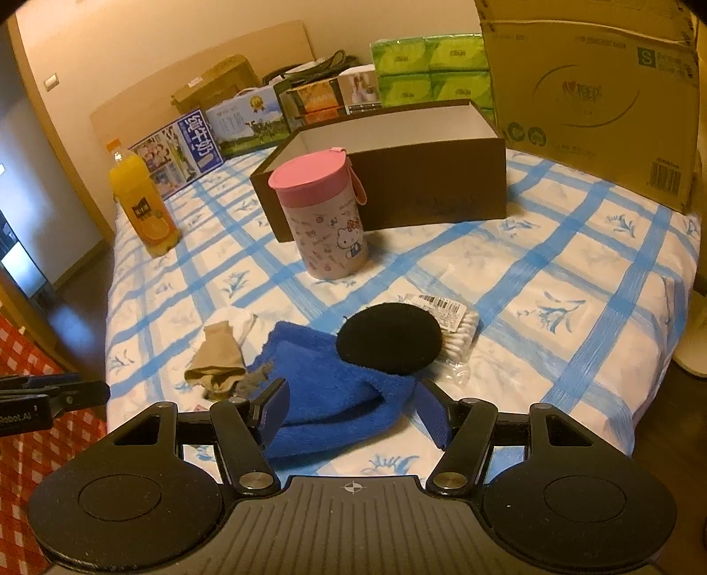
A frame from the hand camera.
Question: the depth at the large cardboard carton at pixel (592, 102)? (Unit: centimeters)
Answer: 32.3 cm

Question: Find how much deeper point (114, 327) is than the pink-lidded cup at pixel (323, 217) in this image. (Unit: centimeters)
Answer: 11.4 cm

Question: Checking: how far is the folded blue towel at pixel (327, 389) from my camera right now? (Unit: centimeters)
Answer: 23.5 cm

Question: Next: point (337, 50) or point (541, 486), which is closer to the camera?
Answer: Point (541, 486)

